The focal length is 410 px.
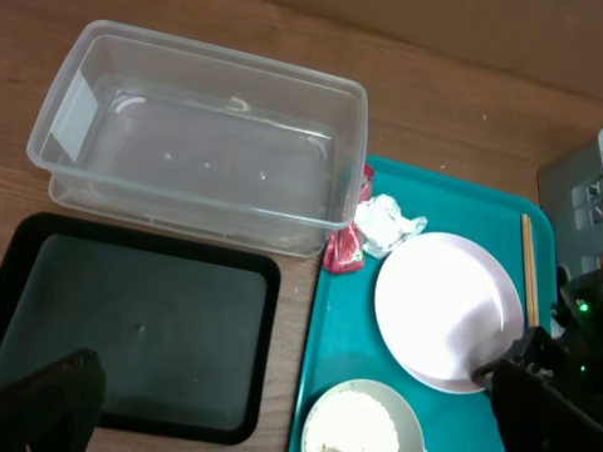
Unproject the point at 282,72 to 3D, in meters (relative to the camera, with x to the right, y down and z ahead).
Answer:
(-0.022, -0.175, 0.464)

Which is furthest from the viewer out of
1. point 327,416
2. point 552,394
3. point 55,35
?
point 55,35

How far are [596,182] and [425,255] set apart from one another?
0.756 ft

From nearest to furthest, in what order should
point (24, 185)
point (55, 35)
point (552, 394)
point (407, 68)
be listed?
1. point (552, 394)
2. point (24, 185)
3. point (55, 35)
4. point (407, 68)

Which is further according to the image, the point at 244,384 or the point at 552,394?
the point at 244,384

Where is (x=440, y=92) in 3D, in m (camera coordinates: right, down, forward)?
(0.214, -0.206, 0.629)

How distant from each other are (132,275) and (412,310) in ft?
1.06

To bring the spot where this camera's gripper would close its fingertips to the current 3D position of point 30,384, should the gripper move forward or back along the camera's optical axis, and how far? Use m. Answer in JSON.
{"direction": "back", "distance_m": 0.023}

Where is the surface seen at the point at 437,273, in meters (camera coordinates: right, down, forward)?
(0.170, 0.059, 0.509)

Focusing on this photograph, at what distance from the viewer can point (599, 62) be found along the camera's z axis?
62.0 cm

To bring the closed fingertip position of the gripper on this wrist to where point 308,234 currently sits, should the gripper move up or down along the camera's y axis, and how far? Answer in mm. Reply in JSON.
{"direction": "up", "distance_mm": 25}

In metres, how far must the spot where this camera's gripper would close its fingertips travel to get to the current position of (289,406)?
0.36

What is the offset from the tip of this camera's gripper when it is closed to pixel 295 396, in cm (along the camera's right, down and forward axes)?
(-0.5, 14.4, 33.0)

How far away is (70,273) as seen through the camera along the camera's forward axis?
431 millimetres

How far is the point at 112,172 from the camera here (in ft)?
1.57

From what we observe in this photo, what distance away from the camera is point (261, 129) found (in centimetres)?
53.9

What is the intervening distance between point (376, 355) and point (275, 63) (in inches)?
13.73

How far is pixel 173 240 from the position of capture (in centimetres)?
45.4

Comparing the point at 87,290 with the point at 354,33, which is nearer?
the point at 87,290

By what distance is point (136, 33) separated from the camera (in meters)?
0.44

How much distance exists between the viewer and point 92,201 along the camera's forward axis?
44.8cm

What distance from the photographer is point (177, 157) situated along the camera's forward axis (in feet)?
1.65

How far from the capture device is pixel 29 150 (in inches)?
14.38

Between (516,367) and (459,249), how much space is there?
461mm

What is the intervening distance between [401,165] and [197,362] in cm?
35.0

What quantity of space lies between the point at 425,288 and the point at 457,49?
399 mm

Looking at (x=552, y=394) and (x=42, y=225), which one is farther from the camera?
(x=42, y=225)
